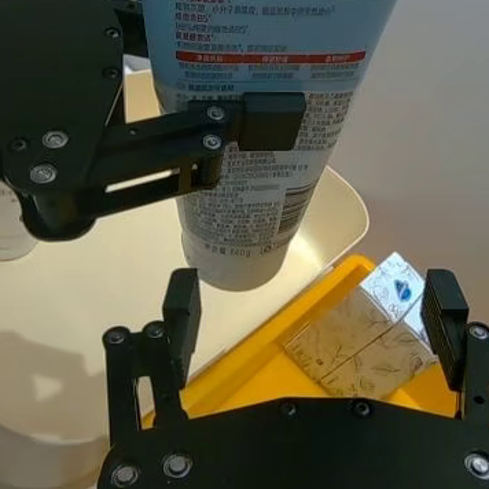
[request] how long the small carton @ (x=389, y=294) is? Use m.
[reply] About 0.111 m.
